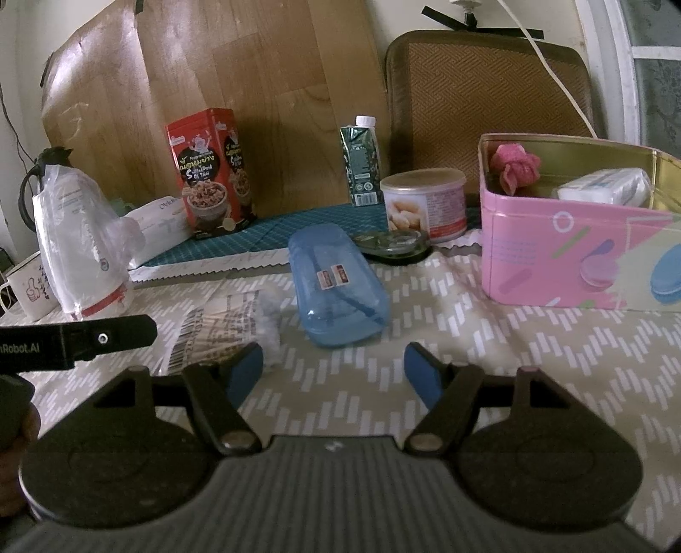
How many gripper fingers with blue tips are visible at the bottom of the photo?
Two gripper fingers.
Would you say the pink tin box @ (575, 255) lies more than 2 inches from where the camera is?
yes
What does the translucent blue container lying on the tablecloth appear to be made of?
The container appears to be made of plastic.
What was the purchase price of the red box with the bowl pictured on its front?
The purchase price of the red box cannot be determined from the photo.
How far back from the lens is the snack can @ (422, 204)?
10.3 inches
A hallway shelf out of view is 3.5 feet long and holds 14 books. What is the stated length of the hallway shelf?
3.5 feet.
